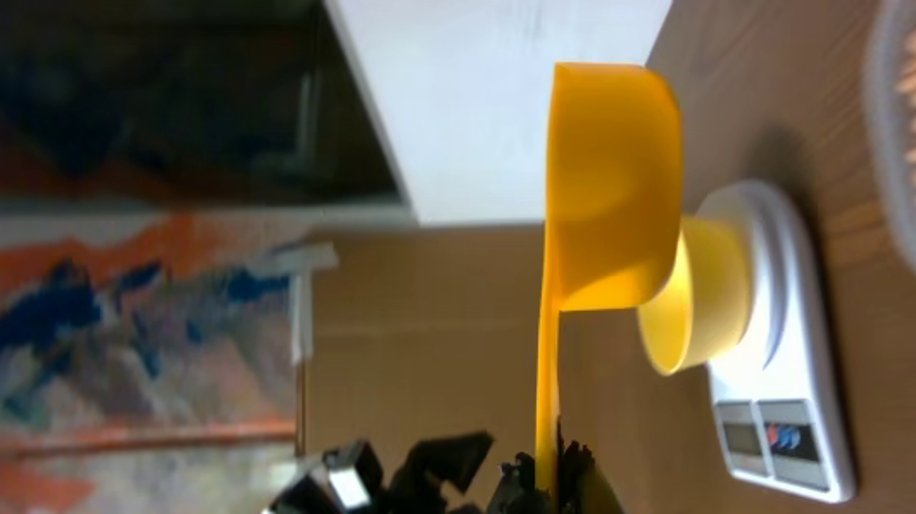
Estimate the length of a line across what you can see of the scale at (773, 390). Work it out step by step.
Actual size ≈ 21.2 cm
Opposite edges: (737, 184), (792, 491)
Apparent size = √((792 − 737)² + (491 − 184)²) = 312 px
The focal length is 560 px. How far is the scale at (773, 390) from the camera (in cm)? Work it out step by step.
Distance from the camera = focal length × actual size / apparent size = 560 × 21.2 / 312 = 38.1 cm
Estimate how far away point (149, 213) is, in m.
1.172
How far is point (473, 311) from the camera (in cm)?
118.8
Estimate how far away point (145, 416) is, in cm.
110.0
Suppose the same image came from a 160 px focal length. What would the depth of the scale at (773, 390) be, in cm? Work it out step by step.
Distance from the camera = focal length × actual size / apparent size = 160 × 21.2 / 312 = 10.9 cm
